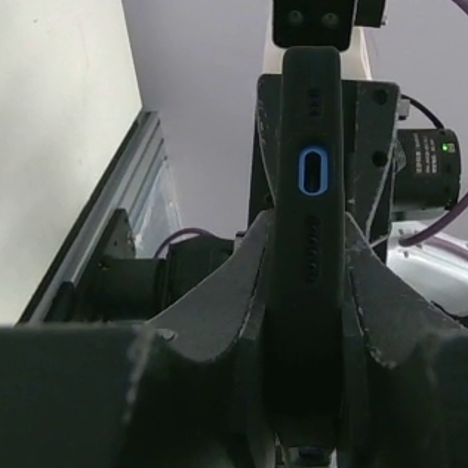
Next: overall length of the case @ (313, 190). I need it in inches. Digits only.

2.9

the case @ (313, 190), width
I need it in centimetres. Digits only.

1.3

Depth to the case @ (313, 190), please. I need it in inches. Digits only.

4.1

